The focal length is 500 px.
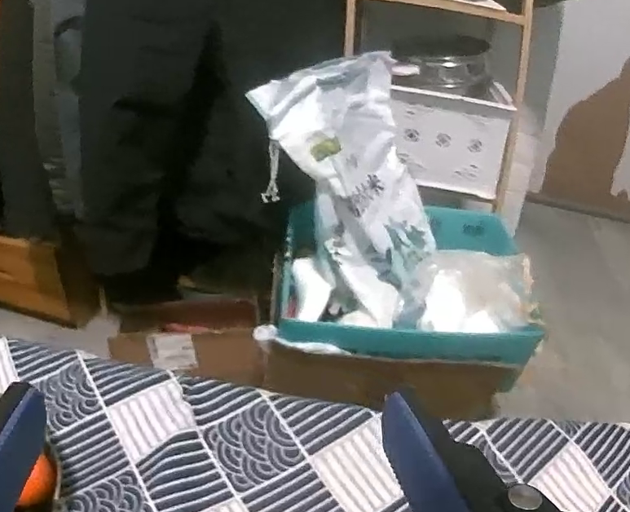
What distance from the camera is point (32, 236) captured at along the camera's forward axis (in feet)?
2.352

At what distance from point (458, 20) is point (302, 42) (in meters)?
0.453

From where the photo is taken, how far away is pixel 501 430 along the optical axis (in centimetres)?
44.1

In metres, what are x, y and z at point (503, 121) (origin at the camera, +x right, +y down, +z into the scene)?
(0.308, -0.210, 0.747)

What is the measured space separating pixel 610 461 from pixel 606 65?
1.418 metres

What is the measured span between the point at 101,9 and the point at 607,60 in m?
1.528

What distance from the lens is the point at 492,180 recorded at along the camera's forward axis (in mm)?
811

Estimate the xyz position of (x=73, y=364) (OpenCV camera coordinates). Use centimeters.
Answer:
(-24.5, 11.3, 46.6)

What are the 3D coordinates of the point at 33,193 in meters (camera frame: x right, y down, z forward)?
(-0.429, -0.099, 0.683)

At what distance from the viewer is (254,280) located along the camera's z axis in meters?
0.951

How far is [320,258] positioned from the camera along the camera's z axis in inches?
26.98

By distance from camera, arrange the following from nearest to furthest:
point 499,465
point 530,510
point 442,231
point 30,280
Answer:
point 530,510
point 499,465
point 442,231
point 30,280

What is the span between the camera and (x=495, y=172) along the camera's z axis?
800mm

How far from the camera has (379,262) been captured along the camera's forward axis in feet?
2.189

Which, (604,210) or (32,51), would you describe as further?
(604,210)

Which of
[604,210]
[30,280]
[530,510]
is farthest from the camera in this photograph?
[604,210]

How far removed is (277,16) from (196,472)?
0.556m

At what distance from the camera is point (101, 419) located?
16.81 inches

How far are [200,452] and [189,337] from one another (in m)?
0.431

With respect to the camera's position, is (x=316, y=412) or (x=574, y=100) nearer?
(x=316, y=412)

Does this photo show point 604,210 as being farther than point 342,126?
Yes

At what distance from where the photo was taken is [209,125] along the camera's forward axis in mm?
684

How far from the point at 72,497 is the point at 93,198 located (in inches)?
16.17
